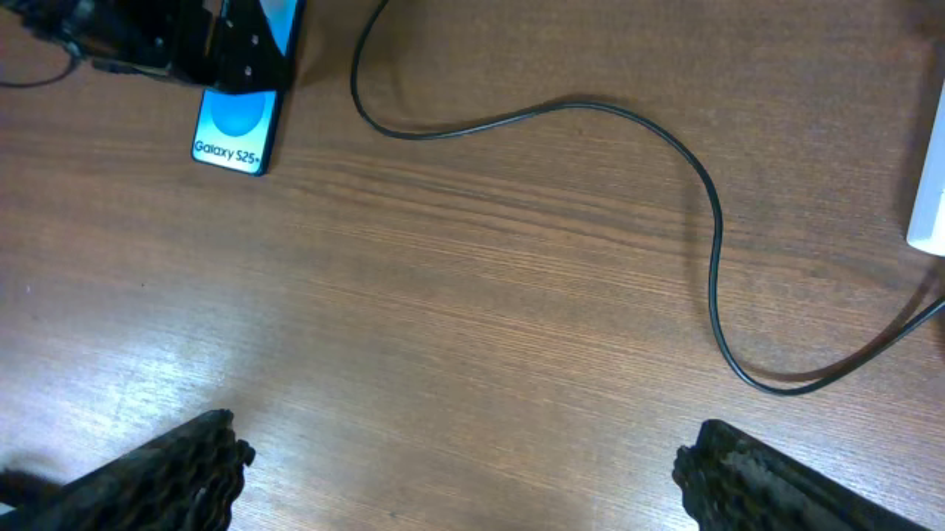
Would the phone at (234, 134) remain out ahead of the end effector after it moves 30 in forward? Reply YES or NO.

NO.

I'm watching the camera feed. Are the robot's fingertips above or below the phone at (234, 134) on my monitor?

Below.

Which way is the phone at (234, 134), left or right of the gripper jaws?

Left.

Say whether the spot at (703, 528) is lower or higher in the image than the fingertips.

Lower.

